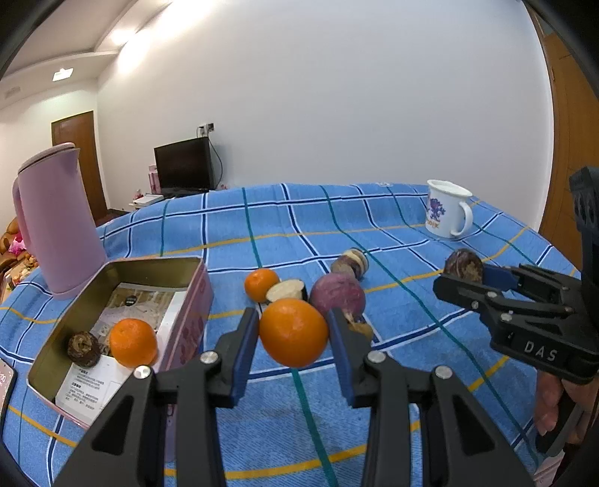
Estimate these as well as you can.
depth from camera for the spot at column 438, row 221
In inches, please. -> Maybe 15 inches.
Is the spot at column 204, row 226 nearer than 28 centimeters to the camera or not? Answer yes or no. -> No.
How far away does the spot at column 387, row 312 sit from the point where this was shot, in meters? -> 0.22 meters, roughly.
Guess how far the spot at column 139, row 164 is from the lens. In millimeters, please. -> The camera is 2183 millimeters from the spot at column 139, row 164.
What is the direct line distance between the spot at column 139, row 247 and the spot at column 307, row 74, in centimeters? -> They're about 142 centimeters apart.
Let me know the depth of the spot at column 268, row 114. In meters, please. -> Roughly 1.35 meters from the viewpoint.
